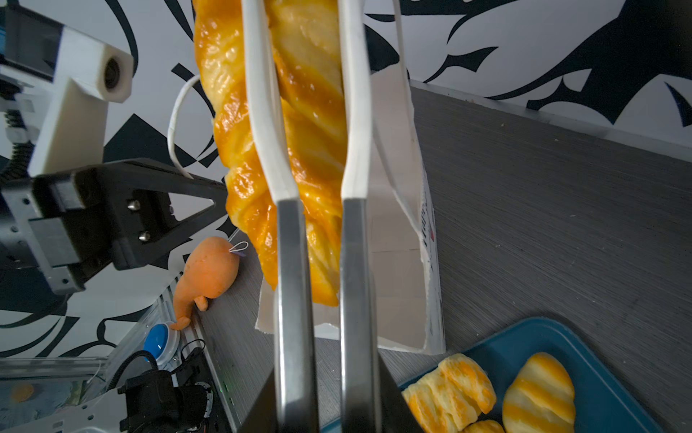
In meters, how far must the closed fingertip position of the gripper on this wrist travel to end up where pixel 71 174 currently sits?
0.167

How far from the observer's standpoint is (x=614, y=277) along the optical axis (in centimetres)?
29.4

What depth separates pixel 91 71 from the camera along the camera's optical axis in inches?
5.69

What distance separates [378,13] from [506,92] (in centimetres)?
30.4

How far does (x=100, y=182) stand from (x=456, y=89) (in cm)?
59.8

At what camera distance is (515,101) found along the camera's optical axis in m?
0.437

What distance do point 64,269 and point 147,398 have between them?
336 millimetres

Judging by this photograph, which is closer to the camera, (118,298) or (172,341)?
(172,341)

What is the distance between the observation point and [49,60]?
136 millimetres

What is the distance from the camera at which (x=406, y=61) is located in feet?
1.853

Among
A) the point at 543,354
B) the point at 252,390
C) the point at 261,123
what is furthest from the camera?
the point at 252,390

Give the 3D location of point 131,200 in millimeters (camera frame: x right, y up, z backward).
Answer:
(-132, 12, -161)

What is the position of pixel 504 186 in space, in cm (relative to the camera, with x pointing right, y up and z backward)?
(28.0, 5.0, -38.8)

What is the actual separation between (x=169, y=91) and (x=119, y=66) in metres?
0.372

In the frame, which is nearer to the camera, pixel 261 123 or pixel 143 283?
pixel 261 123

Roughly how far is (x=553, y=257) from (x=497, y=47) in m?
0.322

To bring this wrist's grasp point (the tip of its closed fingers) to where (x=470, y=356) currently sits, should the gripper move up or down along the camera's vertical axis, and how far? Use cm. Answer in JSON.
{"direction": "down", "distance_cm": 11.9}

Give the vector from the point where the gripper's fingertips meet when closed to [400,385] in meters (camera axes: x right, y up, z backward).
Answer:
(0.100, -0.167, -0.245)

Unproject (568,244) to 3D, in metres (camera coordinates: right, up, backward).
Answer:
(0.321, -0.031, -0.325)

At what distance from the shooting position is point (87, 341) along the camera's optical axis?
594 millimetres

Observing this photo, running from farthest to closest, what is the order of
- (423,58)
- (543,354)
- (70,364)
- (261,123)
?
(70,364), (423,58), (543,354), (261,123)

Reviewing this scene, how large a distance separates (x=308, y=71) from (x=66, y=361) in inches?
34.63

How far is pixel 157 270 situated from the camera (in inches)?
24.28

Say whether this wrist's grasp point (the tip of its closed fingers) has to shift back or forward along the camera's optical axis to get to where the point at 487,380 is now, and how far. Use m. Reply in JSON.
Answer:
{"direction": "forward", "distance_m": 0.180}

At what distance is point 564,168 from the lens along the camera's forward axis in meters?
0.361

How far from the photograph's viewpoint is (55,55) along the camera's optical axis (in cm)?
13.6

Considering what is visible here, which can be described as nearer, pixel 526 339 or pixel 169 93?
pixel 526 339
